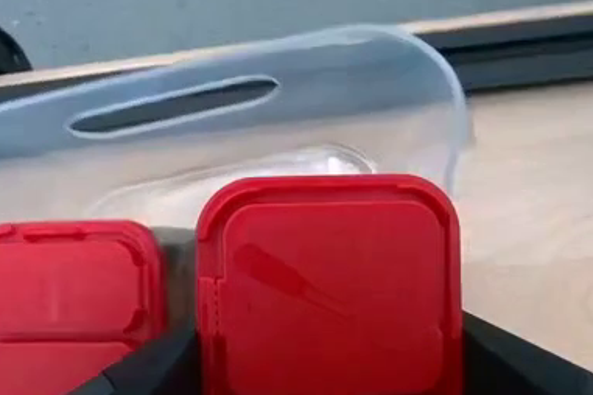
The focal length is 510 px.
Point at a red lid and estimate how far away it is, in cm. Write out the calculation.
Location: (329, 316)
Opposite edges: (202, 354), (460, 347)
Apparent size = sqrt((460 - 202)^2 + (354 - 347)^2) = 258 px
Physical size: about 4.5 cm
Depth = focal length * physical size / apparent size = 510 * 4.5 / 258 = 8.9 cm
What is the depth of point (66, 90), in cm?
18.6
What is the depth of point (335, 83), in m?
0.186
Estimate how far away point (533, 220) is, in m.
0.187
